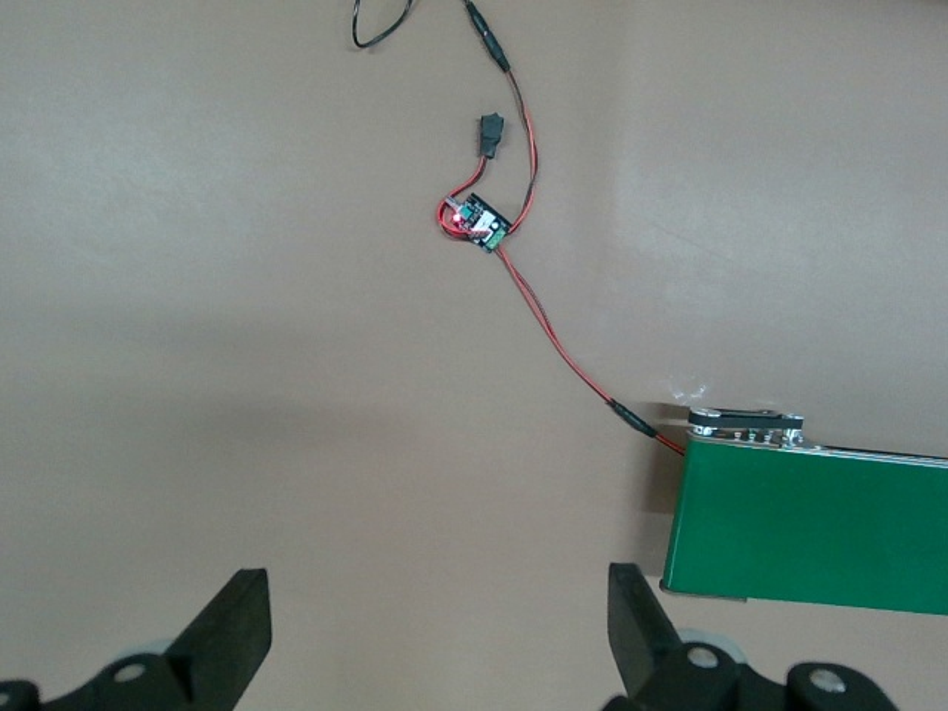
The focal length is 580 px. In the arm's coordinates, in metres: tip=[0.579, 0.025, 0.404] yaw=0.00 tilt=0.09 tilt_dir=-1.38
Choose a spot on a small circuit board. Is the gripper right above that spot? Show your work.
Small circuit board: at (476, 215)
Spot straight below the gripper: (461, 353)
Offset right in the picture ~ 0.017 m
Offset up in the picture ~ 0.132 m
Picture right, in the arm's axes = (cos(yaw), sin(yaw)) = (cos(0.00), sin(0.00)) = (1.000, 0.000)
Picture up, in the arm's axes = (-sin(yaw), cos(yaw)) = (0.000, 1.000)
Move = offset right * picture right + offset up * picture up = 0.017 * (1.000, 0.000) + 0.132 * (0.000, 1.000) = (0.017, 0.132) m
New position = tip + move = (0.579, 0.025) + (0.017, 0.132) = (0.596, 0.157) m
Distance to move = sqrt(0.017**2 + 0.132**2) = 0.133 m
Lined up (within 0.02 m)? 0.133 >= 0.02, so no
